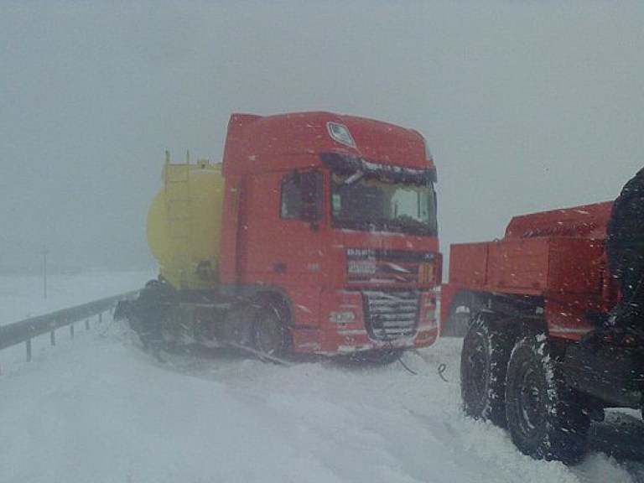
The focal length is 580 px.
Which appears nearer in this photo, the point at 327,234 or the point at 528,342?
the point at 528,342

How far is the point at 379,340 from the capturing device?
7980 millimetres

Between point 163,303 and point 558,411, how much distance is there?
813cm

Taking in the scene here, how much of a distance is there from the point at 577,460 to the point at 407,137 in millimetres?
5596

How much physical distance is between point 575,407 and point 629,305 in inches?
42.5

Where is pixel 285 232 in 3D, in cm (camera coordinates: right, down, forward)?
(-52, -13, 828)

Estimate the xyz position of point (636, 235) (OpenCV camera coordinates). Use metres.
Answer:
(1.93, -0.04, 3.56)

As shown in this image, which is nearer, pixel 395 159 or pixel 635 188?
pixel 635 188

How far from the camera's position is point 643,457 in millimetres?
4395

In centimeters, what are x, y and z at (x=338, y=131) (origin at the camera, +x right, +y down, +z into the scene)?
(23, -155, 816)

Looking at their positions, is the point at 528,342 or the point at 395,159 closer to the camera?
the point at 528,342

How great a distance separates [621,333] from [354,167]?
484cm

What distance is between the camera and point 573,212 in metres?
5.54

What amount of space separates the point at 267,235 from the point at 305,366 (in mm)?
2011

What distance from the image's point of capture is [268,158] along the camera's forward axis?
8.65 m

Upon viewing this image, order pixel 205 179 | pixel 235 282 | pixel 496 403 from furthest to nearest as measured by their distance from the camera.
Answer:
pixel 205 179
pixel 235 282
pixel 496 403

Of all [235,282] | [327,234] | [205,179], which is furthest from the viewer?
[205,179]

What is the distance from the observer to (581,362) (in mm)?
3971

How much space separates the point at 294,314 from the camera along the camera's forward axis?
8.04 meters

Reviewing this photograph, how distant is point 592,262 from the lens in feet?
14.5

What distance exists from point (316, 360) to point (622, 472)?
5.01m

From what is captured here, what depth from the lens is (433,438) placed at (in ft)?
16.8

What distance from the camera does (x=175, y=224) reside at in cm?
1094
